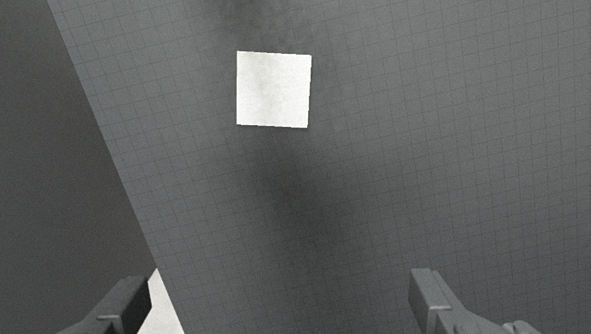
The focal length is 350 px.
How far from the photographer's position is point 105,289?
824 mm

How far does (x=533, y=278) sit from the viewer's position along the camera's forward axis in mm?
454

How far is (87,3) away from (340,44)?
25.6cm

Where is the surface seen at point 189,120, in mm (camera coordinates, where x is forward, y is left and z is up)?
(389, 116, 52)

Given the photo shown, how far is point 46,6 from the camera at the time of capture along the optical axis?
831 millimetres

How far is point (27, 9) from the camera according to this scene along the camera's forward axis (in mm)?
767

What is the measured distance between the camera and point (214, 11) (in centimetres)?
35.3

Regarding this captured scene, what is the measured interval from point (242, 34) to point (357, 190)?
21.5 centimetres

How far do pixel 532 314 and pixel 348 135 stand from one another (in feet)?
1.174

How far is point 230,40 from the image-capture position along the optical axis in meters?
0.362

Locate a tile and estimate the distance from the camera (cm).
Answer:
(273, 89), 37.3 cm

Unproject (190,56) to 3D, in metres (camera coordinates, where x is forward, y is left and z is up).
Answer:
(0.367, 0.109, 0.116)

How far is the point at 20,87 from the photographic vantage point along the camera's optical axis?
2.315 ft

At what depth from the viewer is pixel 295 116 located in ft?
1.255
